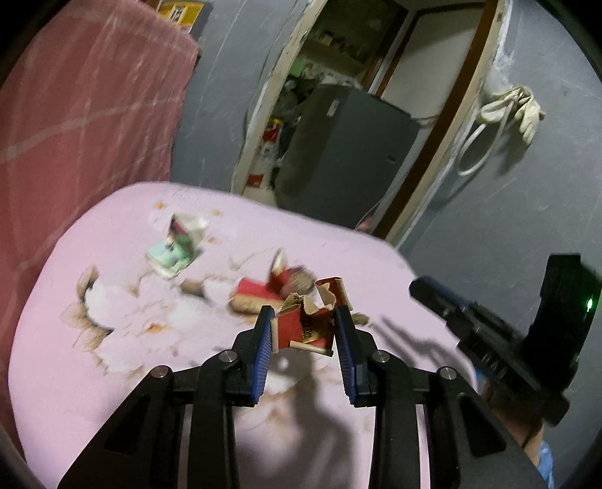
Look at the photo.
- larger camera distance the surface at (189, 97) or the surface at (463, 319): surface at (189, 97)
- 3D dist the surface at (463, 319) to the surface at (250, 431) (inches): 6
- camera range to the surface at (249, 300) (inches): 6
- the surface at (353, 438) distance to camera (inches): 4
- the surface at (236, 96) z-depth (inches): 20
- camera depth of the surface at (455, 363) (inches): 8
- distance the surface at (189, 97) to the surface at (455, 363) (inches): 30
